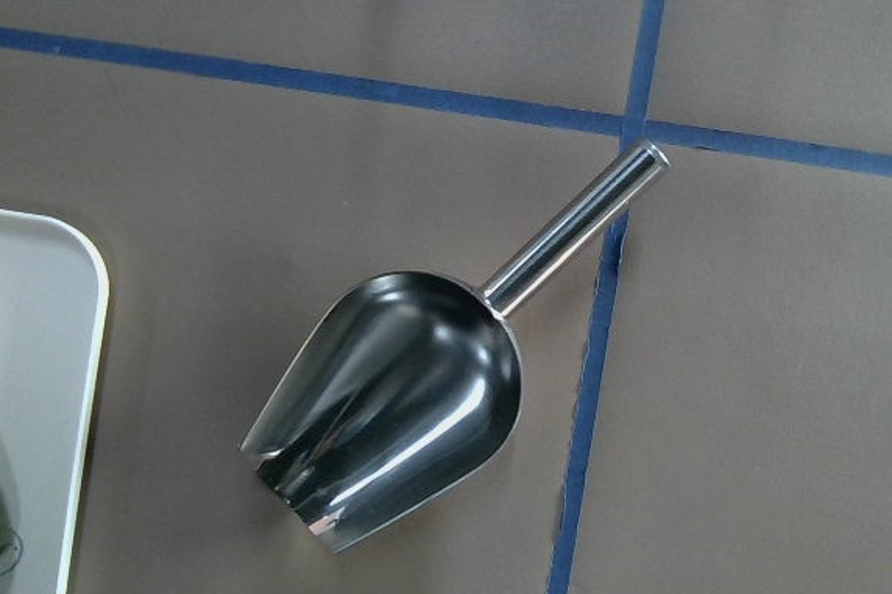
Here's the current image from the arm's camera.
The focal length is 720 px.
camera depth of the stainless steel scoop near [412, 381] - 32.7 centimetres
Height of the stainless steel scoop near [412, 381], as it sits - 5.6 centimetres
